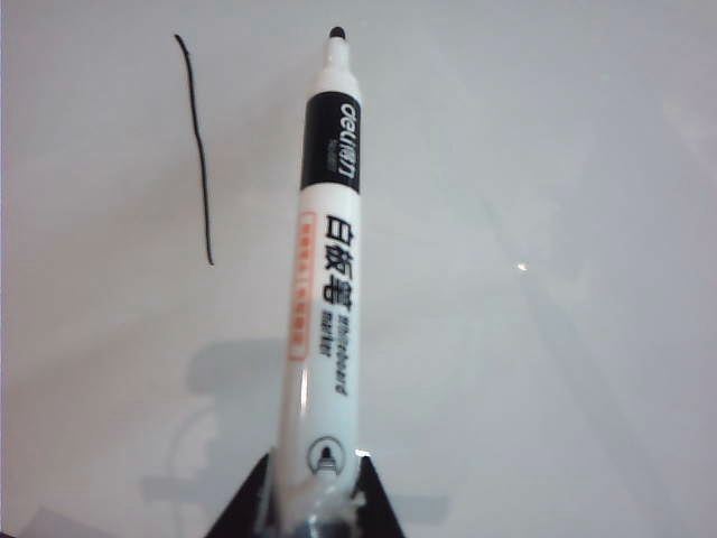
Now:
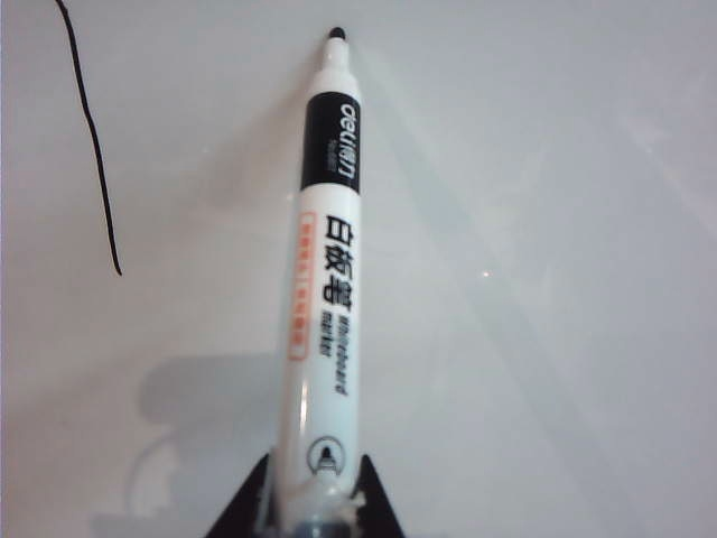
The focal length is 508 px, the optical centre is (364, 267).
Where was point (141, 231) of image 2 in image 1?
[232, 230]
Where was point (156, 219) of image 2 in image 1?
[246, 221]
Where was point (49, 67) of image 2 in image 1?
[168, 95]
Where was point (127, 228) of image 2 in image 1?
[221, 227]
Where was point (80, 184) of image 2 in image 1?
[184, 190]
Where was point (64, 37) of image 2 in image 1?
[182, 71]
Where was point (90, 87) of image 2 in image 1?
[200, 113]
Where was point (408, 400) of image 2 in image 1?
[450, 384]
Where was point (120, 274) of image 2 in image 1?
[211, 264]
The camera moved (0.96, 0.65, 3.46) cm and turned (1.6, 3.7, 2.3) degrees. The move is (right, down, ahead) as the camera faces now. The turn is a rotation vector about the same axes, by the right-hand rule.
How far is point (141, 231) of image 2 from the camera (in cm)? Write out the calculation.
Match in image 1: (232, 230)
Lens distortion: small
Corrected for the turn = (232, 230) rotated by (-1.6, -3.7, -2.3) degrees = (195, 250)
Disparity in x = 195 - 141 = 54 px
Pixels from centre = 195 - 364 = -169 px
Depth = (focal length * move right - pixels from centre * move ahead) / disparity = (508 * 0.96 - (-169) * 3.46) / 54 = (487.68 - (-584.74)) / 54 = 1072.42 / 54 = 19.9 cm
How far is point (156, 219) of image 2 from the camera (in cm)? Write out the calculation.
Match in image 1: (246, 221)
Lens distortion: small
Corrected for the turn = (246, 221) rotated by (-1.6, -3.7, -2.3) degrees = (210, 240)
Disparity in x = 210 - 156 = 54 px
Pixels from centre = 210 - 364 = -154 px
Depth = (focal length * move right - pixels from centre * move ahead) / disparity = (508 * 0.96 - (-154) * 3.46) / 54 = (487.68 - (-532.84)) / 54 = 1020.52 / 54 = 18.9 cm
